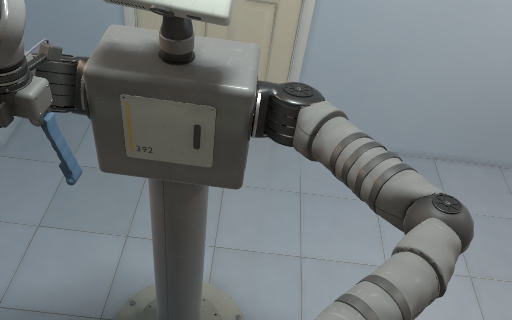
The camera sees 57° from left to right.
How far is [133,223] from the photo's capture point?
2194 mm

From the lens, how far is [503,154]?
2743 mm

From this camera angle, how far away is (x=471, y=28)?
221.6cm

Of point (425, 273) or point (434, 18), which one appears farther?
point (434, 18)

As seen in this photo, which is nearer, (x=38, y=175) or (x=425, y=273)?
(x=425, y=273)

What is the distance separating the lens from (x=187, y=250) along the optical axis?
49.30 inches

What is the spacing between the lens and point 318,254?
2187 mm

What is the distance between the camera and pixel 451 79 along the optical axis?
241.5cm

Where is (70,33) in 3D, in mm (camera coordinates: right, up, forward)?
(-940, 641, 2365)

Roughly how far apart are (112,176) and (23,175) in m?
0.43

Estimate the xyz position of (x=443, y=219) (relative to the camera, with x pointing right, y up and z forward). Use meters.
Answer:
(0.263, -0.083, 0.655)

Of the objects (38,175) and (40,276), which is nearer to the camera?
(40,276)

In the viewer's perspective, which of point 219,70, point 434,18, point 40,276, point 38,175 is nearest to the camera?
point 219,70

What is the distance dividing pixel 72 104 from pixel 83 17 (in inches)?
62.50

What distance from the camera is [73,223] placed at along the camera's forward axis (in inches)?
84.88

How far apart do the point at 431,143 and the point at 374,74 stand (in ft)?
2.01

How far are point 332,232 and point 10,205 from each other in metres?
1.54

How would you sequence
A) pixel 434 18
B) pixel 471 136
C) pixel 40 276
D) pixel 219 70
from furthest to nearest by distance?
pixel 471 136 → pixel 434 18 → pixel 40 276 → pixel 219 70

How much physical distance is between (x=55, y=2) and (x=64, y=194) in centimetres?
92.9

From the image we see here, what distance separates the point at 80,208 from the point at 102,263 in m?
0.34

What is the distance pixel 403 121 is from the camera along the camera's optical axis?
262.1 cm

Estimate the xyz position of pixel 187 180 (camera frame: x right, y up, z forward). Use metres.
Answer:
(-0.148, -0.044, 1.008)

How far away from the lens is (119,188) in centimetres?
233.8
